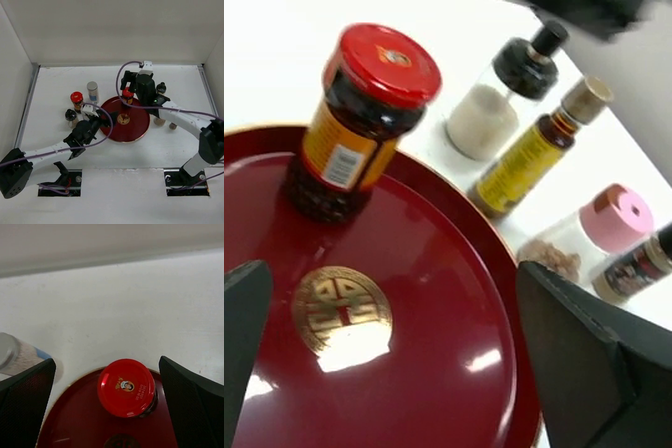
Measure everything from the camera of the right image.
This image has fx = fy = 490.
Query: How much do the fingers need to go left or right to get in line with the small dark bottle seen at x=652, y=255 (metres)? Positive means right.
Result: 0.218
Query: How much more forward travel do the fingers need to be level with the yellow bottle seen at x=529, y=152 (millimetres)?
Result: 212
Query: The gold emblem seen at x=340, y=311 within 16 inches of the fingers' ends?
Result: Yep.
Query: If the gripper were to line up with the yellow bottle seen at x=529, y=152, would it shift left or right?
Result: right
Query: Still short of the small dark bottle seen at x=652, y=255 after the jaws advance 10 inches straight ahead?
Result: Nope.
